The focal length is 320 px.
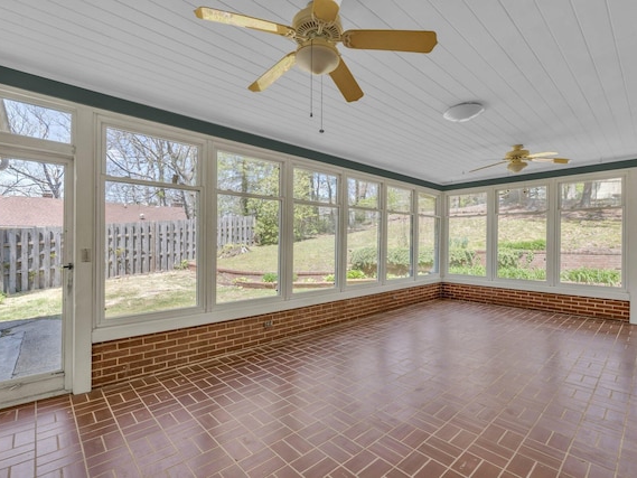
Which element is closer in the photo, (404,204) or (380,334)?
(380,334)

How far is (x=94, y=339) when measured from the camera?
10.0 ft

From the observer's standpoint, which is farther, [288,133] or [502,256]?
[502,256]

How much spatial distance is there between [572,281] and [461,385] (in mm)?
4499

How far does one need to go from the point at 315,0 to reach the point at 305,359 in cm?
332

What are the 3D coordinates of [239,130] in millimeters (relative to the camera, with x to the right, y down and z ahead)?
(-1003, -1377, 4103)

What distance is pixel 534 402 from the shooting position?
8.68ft

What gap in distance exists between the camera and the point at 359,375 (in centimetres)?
324

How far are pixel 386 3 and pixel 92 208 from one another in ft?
9.81

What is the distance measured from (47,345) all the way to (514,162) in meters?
5.87

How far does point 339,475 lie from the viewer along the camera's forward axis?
1.86m

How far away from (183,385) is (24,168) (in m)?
2.39

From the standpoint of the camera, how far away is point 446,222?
25.2 ft

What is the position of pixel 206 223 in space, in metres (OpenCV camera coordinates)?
(-1.31, -0.18, 3.80)

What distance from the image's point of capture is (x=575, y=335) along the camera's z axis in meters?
4.49

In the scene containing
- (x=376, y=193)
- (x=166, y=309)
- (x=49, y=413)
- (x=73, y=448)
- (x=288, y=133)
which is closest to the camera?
(x=73, y=448)

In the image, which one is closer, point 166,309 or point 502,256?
point 166,309

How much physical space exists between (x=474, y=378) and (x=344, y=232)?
9.63 ft

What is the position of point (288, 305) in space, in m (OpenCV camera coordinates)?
(-0.42, 0.94, 4.58)

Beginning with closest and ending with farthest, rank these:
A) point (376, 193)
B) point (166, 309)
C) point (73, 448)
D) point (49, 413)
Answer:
point (73, 448), point (49, 413), point (166, 309), point (376, 193)

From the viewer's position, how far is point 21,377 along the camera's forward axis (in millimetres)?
2801

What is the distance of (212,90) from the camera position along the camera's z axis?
10.1 feet

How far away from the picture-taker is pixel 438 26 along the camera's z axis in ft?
6.93
